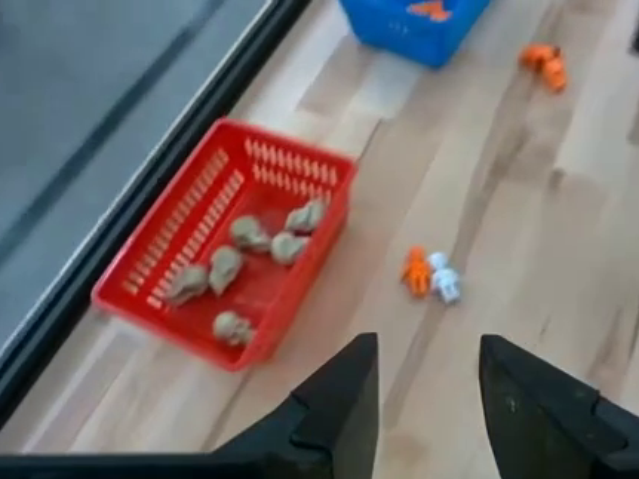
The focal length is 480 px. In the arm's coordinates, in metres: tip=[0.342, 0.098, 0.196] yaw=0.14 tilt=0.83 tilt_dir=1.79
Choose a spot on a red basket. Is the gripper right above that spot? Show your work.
Red basket: pixel (229, 243)
Going straight down, the gripper lands at: (432, 455)
Offset right in the image ≈ -0.146 m
Offset up in the image ≈ 0.148 m
Image right, in the arm's axes = (cos(yaw), sin(yaw)) = (cos(0.14), sin(0.14)) = (0.990, 0.140)
Image up, in the arm's axes = (-sin(yaw), cos(yaw)) = (-0.140, 0.990)
Move = offset right * image right + offset up * image up = -0.146 * (0.990, 0.140) + 0.148 * (-0.140, 0.990) = (-0.165, 0.126) m
Goal = tip + move = (0.342, 0.098) + (-0.165, 0.126) = (0.177, 0.224) m
Length of the move = sqrt((-0.165)^2 + 0.126^2) = 0.208 m
Lined up (within 0.02 m)? 0.208 >= 0.02, so no
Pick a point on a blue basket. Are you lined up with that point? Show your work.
Blue basket: pixel (412, 22)
Going straight down, the gripper lands at: (432, 455)
Offset right in the image ≈ -0.002 m
Offset up in the image ≈ 0.312 m
Image right, in the arm's axes = (cos(yaw), sin(yaw)) = (cos(0.14), sin(0.14)) = (0.990, 0.140)
Image up, in the arm's axes = (-sin(yaw), cos(yaw)) = (-0.140, 0.990)
Move = offset right * image right + offset up * image up = -0.002 * (0.990, 0.140) + 0.312 * (-0.140, 0.990) = (-0.046, 0.309) m
Goal = tip + move = (0.342, 0.098) + (-0.046, 0.309) = (0.296, 0.407) m
Length of the move = sqrt((-0.046)^2 + 0.309^2) = 0.312 m
Lined up (within 0.02 m)? 0.312 >= 0.02, so no
